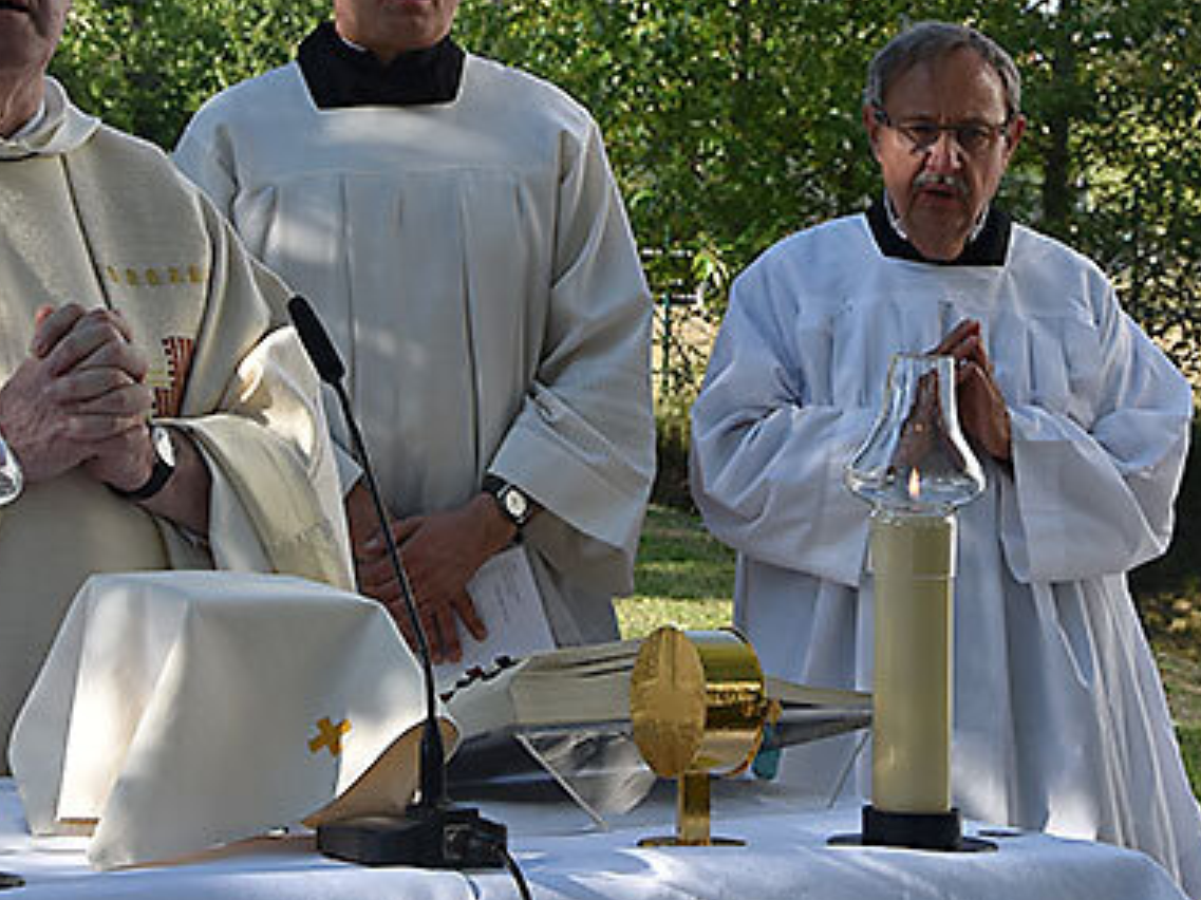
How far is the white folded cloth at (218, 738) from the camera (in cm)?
321.3
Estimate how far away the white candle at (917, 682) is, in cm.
332.2
